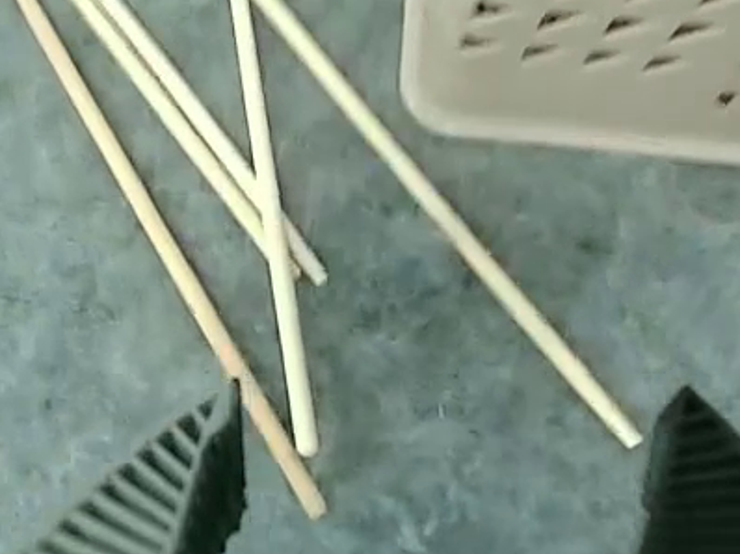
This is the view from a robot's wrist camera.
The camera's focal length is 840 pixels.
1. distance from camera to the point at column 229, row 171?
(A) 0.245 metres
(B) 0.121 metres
A
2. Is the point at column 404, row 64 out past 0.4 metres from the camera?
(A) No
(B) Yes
A
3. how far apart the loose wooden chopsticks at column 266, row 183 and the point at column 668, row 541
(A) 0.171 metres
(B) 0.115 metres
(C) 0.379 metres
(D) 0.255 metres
A
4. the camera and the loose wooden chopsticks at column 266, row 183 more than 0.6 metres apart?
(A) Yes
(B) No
B
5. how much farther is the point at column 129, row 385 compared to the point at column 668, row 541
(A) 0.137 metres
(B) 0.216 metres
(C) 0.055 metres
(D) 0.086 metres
A
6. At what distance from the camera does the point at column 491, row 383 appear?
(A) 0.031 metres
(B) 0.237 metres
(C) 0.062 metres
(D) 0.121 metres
B
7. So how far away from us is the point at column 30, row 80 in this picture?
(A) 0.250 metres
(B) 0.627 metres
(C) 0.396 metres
A
